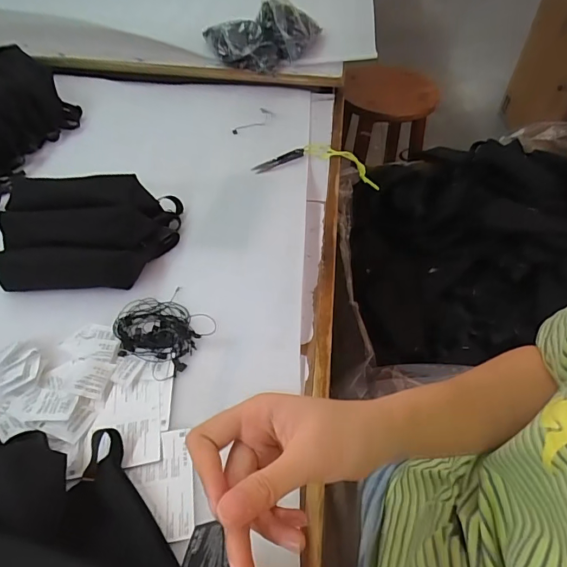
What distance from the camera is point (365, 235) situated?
36.59 inches

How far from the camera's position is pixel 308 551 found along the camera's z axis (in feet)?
1.201

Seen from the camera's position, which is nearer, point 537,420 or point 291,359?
point 537,420

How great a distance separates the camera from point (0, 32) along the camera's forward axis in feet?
2.846

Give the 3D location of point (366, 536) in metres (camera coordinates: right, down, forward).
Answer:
(0.080, 0.243, 0.405)

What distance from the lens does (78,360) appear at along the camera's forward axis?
467 millimetres

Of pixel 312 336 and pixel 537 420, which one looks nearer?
pixel 537 420

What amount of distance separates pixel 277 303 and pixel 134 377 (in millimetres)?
190

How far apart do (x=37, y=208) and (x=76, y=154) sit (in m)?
0.245

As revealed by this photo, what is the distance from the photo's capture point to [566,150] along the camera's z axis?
1.019 m

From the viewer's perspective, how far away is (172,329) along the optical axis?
50.3 centimetres

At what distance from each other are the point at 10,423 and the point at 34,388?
4.2 cm

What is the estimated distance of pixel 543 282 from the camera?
2.734 feet

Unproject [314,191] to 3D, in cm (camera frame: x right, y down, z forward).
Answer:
(4.8, -14.2, 68.4)

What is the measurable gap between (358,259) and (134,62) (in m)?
0.583

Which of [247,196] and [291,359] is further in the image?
[247,196]

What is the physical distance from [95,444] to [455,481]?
0.325 metres

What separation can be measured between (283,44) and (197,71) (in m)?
0.171

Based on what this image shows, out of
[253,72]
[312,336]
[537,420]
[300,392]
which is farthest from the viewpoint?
[253,72]

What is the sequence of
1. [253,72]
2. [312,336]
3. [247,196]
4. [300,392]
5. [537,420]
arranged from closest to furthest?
[537,420]
[300,392]
[312,336]
[247,196]
[253,72]

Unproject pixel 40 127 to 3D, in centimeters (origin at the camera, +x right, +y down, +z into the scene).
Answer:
(-40.2, -25.7, 74.0)

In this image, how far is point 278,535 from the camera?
22.3 cm

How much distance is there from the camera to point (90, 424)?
0.430m
